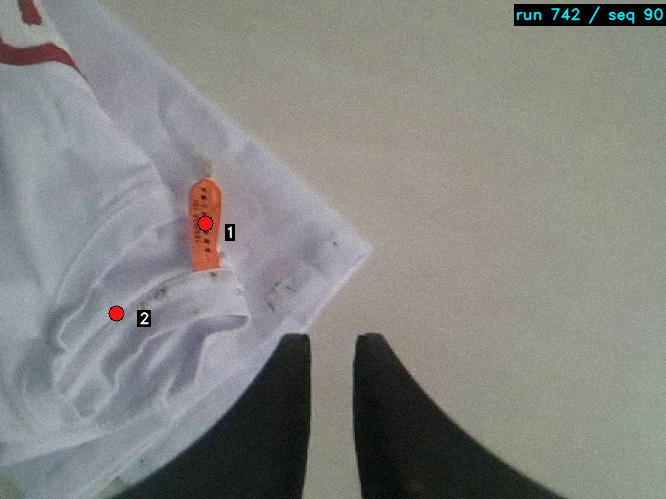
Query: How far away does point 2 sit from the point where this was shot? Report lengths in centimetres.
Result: 27.3 centimetres.
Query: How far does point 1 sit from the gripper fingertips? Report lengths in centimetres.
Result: 19.0 centimetres.
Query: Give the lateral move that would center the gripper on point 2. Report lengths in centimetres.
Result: Left 11.2 centimetres.
